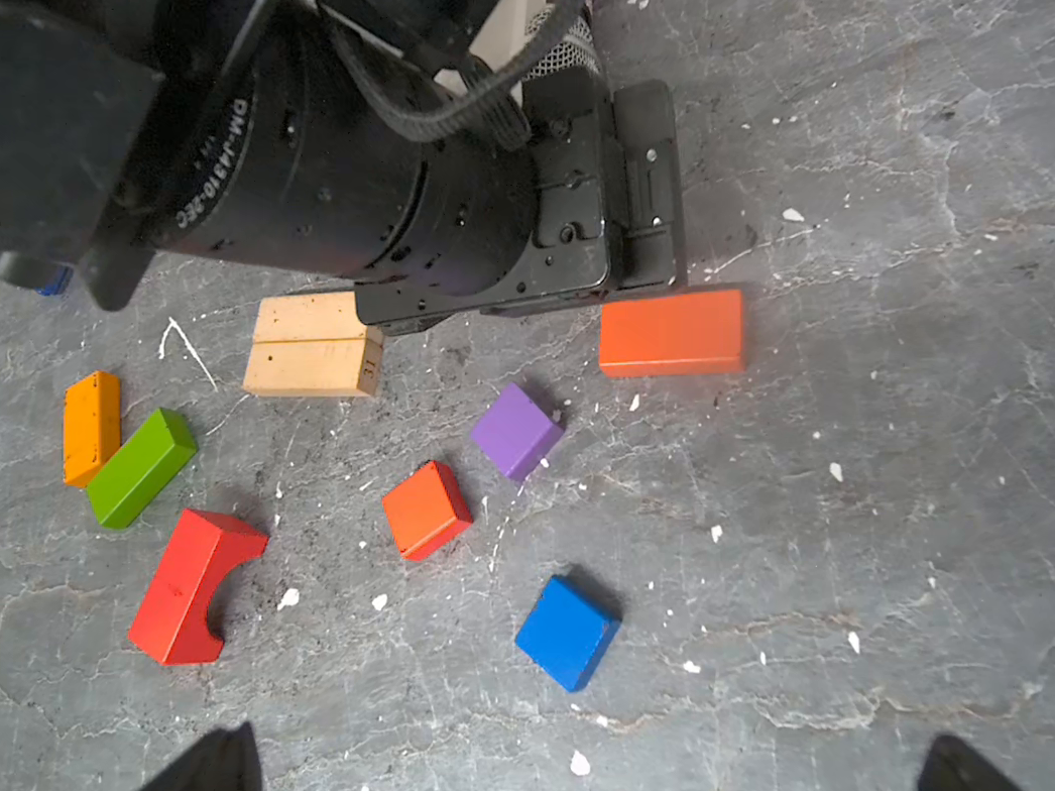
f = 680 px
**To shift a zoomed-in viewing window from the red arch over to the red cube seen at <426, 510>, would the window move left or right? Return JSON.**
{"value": "right"}

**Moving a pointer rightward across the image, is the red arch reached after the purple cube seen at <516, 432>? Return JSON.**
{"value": "no"}

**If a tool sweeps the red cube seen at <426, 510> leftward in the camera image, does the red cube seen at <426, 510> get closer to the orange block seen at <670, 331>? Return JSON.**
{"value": "no"}

